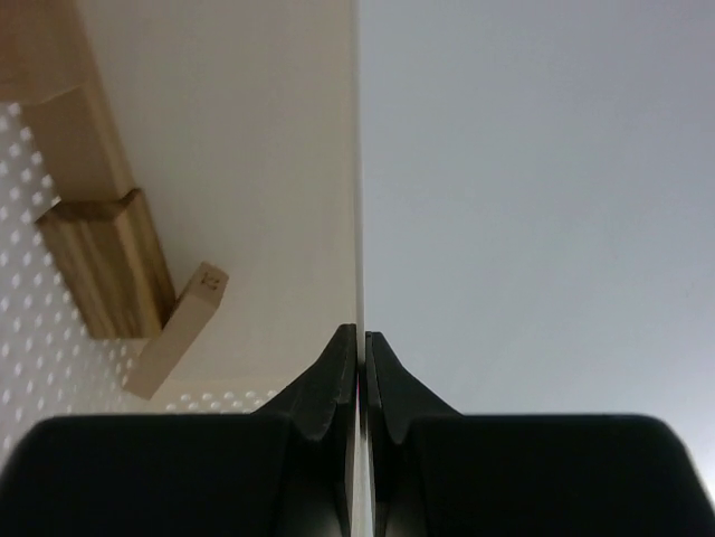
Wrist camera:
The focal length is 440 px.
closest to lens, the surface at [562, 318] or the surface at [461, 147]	the surface at [461, 147]
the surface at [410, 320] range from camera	682mm
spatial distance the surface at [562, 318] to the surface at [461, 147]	328mm
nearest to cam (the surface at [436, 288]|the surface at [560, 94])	the surface at [560, 94]
